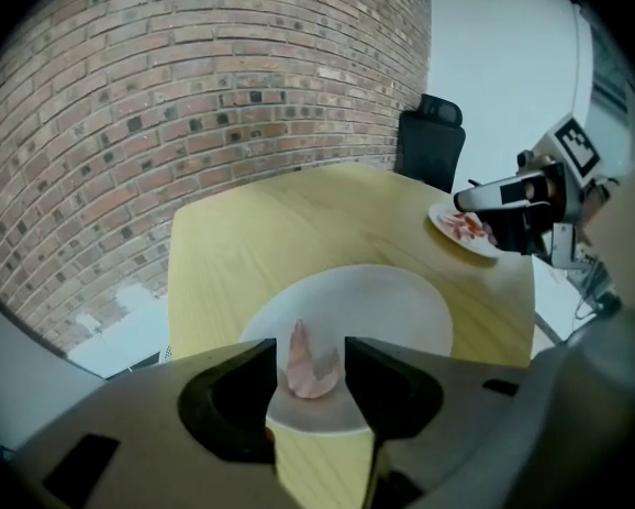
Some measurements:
Measured in 3D, the distance from the large white plate at (403, 302) to point (231, 142) is 0.635m.
Point (411, 209) has a depth from the camera of 0.290m.
Weighing the large white plate at (403, 302) against the black chair at (432, 139) for camera distance, the nearer is the large white plate.
Measured point to point, point (378, 165) and the black chair at (432, 139) are 0.433m apart.
Point (366, 319) appears at a camera distance of 0.136m.
In the depth comparison of point (300, 235) and point (378, 165), the closer one is point (300, 235).
Looking through the camera, point (393, 324) is about 0.131m away.
